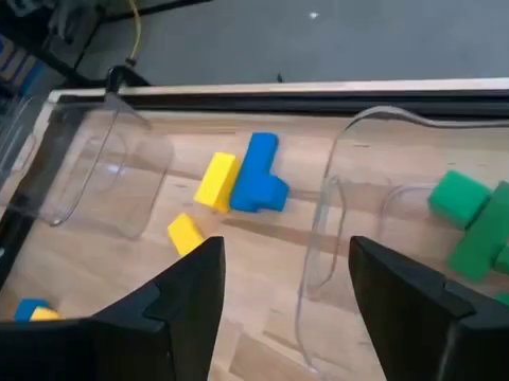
Numbering the items starting from the image's left edge, which gets number 1, the green block @ x=496, y=225 or the yellow block @ x=213, y=194? the yellow block
If the image were rotated 180 degrees, which side would the green block @ x=496, y=225 be on, left or right? left
If the gripper slid straight sideways into the yellow block @ x=213, y=194, which side of the yellow block @ x=213, y=194, as the camera sees it, would not take the hit, right or left? left
